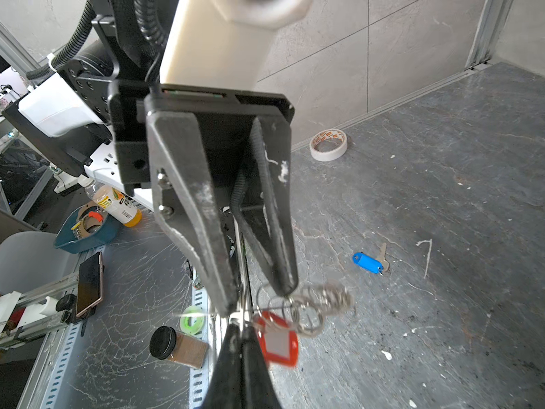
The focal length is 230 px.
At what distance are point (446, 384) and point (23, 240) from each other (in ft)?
4.305

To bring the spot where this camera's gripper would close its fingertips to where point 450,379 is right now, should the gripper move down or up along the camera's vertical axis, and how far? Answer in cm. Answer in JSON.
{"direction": "down", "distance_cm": 15.8}

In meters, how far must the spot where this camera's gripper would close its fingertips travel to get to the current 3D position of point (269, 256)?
0.033

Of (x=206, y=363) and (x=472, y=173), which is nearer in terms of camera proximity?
(x=206, y=363)

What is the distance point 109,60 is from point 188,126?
0.481ft

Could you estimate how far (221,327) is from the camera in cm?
43.7

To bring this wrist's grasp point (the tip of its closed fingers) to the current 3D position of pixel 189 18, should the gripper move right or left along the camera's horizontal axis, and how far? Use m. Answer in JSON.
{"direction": "left", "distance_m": 0.017}

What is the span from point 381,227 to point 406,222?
42 mm

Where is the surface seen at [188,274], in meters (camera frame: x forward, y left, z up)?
(0.523, 0.203, -0.157)

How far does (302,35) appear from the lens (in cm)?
56.0

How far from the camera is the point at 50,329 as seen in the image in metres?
0.537

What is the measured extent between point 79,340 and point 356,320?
2.065 feet

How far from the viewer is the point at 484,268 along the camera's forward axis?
38.9 centimetres

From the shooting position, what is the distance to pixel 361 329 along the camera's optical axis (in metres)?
0.380

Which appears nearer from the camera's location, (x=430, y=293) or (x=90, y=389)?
(x=430, y=293)

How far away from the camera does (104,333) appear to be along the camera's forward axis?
493 millimetres

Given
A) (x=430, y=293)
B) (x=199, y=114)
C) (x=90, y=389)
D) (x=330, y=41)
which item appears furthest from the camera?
(x=330, y=41)

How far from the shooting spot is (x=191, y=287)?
50.1cm

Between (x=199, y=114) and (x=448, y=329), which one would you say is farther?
(x=448, y=329)

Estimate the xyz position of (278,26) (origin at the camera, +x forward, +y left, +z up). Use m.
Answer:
(0.080, -0.002, 0.058)

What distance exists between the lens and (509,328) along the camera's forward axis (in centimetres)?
34.3

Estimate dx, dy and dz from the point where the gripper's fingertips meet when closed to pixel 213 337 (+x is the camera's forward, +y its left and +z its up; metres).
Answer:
(0.332, 0.101, -0.188)

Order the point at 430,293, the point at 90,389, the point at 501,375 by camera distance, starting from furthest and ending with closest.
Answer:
the point at 90,389
the point at 430,293
the point at 501,375

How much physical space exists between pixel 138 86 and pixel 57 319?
0.742m

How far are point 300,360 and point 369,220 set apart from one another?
273 mm

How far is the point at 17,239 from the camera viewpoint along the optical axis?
0.789m

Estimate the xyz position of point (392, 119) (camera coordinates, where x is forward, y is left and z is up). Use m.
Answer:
(0.630, -0.298, 0.202)
